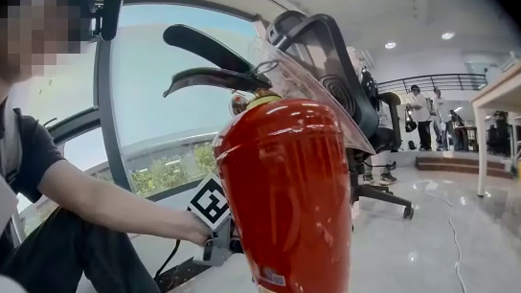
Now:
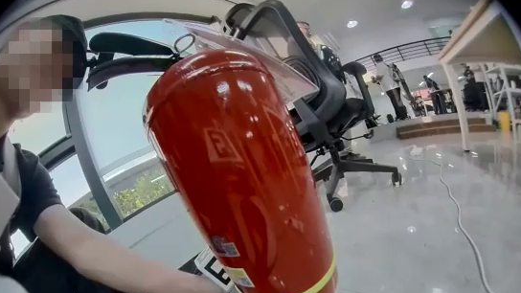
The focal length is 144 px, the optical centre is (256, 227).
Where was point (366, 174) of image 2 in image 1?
[380, 202]
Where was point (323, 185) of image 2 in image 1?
hidden
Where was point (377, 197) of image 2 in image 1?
[386, 227]
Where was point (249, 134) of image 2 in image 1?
moved
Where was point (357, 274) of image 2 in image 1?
out of view
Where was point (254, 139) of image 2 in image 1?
moved
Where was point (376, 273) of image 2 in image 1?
out of view
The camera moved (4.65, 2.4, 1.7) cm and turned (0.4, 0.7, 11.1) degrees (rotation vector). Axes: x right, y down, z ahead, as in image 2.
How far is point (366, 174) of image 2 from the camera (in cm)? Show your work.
Match in image 1: (380, 202)
Lens distortion: too large to triangulate
Estimated depth ≈ 84.4 cm
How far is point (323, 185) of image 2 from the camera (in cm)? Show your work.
Match in image 1: hidden, so can't triangulate
Estimated depth ≈ 104.2 cm
